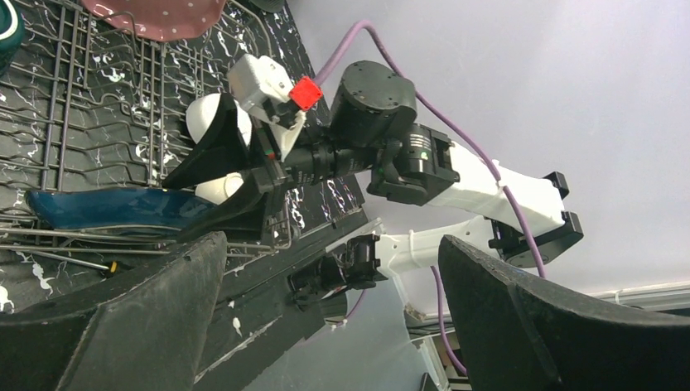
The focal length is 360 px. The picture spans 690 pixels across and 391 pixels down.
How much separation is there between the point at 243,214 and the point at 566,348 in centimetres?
27.7

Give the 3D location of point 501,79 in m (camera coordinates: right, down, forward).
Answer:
(0.320, -0.238, 0.739)

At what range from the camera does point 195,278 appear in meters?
0.115

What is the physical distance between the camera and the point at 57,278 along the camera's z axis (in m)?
0.367

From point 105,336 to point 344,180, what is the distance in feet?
2.709

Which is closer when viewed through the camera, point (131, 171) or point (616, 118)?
point (131, 171)

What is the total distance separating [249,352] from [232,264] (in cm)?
13.4

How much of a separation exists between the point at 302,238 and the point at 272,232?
0.275 ft

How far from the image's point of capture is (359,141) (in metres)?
0.322

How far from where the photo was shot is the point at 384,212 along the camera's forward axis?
3.087 feet

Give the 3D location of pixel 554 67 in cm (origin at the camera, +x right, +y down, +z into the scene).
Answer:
(40.1, -24.5, 69.1)

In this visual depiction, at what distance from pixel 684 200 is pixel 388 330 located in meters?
0.618

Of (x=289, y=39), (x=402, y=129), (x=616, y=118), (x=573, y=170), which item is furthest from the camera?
(x=289, y=39)

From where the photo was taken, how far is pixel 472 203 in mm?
413

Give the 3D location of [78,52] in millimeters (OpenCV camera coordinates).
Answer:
(-348, -187, 455)

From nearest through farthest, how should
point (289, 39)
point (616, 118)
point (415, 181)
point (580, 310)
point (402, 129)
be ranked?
1. point (580, 310)
2. point (402, 129)
3. point (415, 181)
4. point (616, 118)
5. point (289, 39)

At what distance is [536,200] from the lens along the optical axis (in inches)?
16.92

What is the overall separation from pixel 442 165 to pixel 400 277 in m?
0.632

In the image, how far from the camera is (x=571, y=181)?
71.4 centimetres

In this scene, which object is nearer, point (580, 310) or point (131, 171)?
point (580, 310)

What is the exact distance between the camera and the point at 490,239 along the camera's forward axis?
518 millimetres

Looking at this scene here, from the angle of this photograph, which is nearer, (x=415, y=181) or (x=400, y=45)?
(x=415, y=181)

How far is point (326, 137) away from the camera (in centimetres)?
34.2
